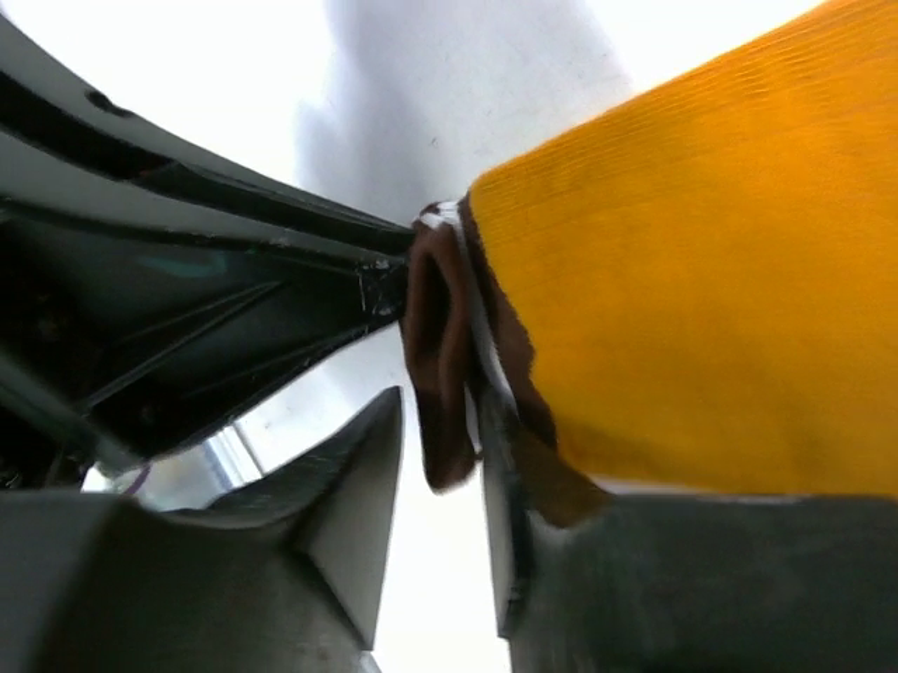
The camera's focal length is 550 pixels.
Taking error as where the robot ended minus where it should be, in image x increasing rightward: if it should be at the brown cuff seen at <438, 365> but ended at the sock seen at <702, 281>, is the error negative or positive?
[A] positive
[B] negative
A
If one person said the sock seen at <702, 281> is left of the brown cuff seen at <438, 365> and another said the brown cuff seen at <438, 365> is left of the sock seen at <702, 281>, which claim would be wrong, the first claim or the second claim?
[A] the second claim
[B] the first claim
B
